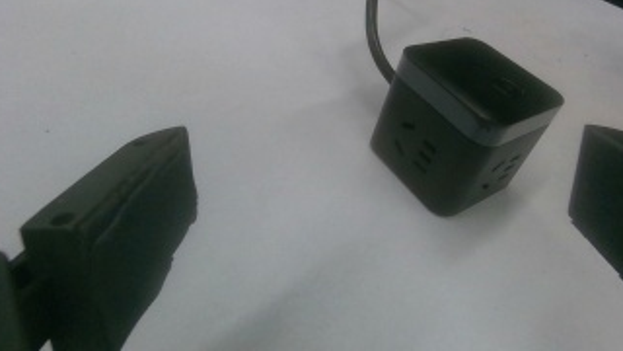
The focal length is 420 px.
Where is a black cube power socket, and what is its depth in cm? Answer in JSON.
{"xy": [468, 112], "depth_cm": 16.6}
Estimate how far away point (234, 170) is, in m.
0.188
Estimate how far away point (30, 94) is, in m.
0.192
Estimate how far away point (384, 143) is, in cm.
20.9
